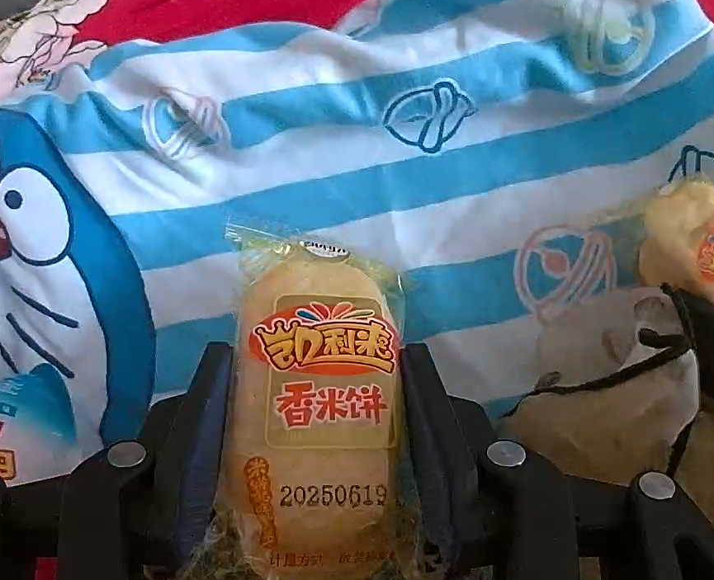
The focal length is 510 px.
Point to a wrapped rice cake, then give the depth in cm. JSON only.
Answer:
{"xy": [314, 426], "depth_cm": 9.3}

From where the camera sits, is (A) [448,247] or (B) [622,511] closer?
(B) [622,511]

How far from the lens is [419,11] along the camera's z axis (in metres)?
0.157

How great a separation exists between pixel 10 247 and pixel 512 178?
173mm

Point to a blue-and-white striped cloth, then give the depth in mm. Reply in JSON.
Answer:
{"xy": [412, 120], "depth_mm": 165}

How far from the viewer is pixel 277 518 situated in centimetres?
8.6

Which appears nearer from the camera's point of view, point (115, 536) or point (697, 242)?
point (115, 536)

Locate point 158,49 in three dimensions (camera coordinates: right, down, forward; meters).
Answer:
(-0.068, -0.081, 0.151)

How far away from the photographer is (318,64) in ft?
0.502

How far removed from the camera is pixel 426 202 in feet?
0.549

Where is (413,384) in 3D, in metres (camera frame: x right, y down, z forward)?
(0.011, 0.019, 0.100)

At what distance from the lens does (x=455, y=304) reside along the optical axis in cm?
15.2

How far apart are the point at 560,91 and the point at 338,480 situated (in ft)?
0.472

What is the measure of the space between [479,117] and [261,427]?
0.127 meters

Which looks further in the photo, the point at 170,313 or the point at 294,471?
the point at 170,313

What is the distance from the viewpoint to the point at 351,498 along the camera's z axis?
8.9 centimetres

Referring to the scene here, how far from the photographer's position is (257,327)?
0.347 ft

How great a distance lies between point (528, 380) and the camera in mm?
139
